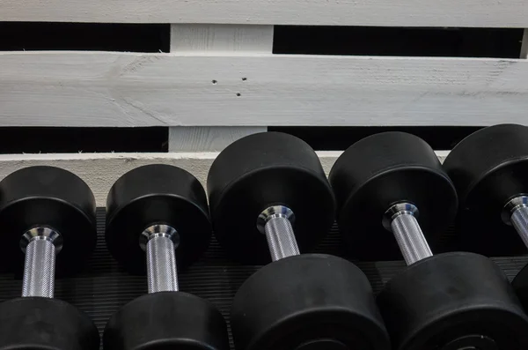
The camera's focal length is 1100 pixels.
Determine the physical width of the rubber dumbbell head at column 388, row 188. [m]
About 0.161 m
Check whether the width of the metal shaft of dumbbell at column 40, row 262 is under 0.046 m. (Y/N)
Y
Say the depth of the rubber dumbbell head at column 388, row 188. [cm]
About 133.7 cm
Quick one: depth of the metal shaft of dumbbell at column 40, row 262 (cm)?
About 127.5 cm
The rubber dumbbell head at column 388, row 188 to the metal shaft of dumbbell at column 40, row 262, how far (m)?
About 0.423 m
